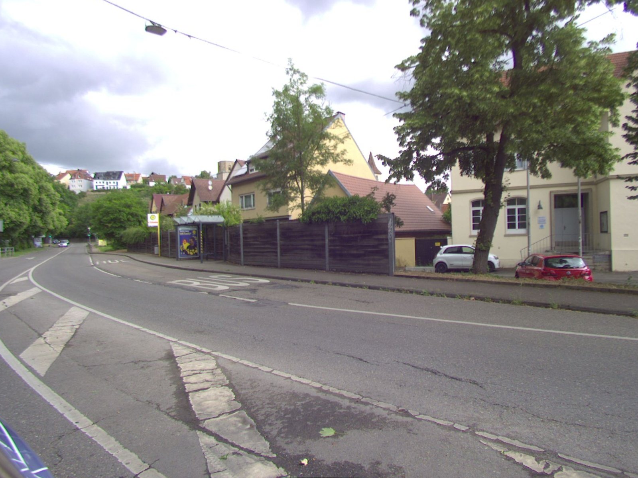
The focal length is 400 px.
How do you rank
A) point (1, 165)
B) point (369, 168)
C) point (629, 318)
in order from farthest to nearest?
point (1, 165)
point (369, 168)
point (629, 318)

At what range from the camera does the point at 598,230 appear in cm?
2181

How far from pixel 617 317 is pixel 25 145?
73390mm

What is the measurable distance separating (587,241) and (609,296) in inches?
671

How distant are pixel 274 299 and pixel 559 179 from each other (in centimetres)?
1979

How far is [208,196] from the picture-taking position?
57.0 m

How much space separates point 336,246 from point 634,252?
15.2 m

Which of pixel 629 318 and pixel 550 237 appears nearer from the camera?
pixel 629 318

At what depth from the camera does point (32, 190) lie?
50.8 m

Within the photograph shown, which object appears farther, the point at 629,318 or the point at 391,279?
the point at 391,279

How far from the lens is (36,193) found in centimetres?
5187

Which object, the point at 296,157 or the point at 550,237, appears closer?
the point at 296,157

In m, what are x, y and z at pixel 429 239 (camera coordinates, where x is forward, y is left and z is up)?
(31.91, -8.89, -0.05)

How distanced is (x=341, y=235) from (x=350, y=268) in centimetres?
125

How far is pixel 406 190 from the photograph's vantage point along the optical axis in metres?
37.1

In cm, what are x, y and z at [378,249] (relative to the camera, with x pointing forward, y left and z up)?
(1356, -204, -36)

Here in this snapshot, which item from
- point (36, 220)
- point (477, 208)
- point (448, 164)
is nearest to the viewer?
point (448, 164)

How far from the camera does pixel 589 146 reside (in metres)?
12.4

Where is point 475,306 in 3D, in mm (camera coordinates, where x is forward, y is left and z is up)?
(8314, -3286, -1376)

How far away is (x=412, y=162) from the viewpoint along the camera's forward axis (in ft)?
49.7

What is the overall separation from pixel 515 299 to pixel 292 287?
6344 millimetres

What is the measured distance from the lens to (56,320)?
7932 mm

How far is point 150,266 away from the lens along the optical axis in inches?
988
